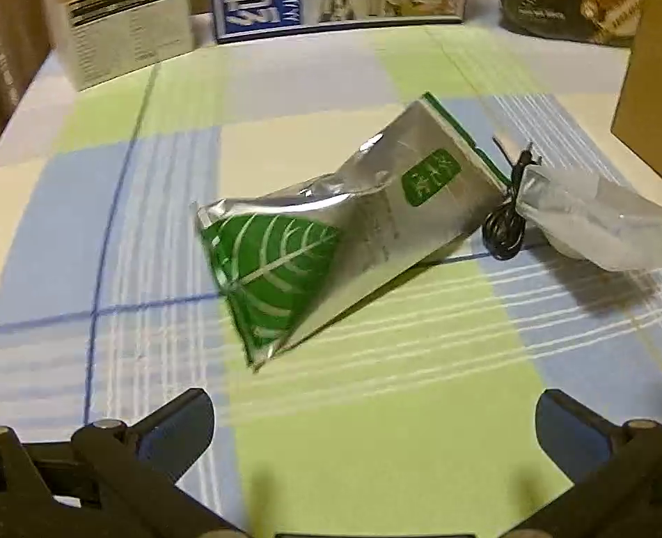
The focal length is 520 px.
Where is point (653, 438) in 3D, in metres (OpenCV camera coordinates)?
(0.059, 0.032, 0.079)

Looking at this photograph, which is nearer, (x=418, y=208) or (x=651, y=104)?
(x=418, y=208)

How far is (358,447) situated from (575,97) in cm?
37.6

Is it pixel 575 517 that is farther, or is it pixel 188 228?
pixel 188 228

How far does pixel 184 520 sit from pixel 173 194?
0.287 metres

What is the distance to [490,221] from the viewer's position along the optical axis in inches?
11.46

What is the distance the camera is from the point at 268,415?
221 millimetres

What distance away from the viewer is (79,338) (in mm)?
251

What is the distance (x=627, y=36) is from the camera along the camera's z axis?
499 millimetres

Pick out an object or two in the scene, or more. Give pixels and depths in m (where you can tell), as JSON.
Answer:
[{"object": "black cord", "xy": [505, 230]}, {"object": "silver-green foil pouch", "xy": [344, 230], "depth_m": 0.245}]

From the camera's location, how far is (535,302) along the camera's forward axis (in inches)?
10.25

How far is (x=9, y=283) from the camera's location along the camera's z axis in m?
0.276

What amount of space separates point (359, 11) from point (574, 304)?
0.391m

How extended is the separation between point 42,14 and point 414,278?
1.416 m

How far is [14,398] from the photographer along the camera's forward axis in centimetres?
22.4

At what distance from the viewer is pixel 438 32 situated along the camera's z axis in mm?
510

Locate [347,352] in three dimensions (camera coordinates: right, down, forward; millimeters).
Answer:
(8, 39, 243)
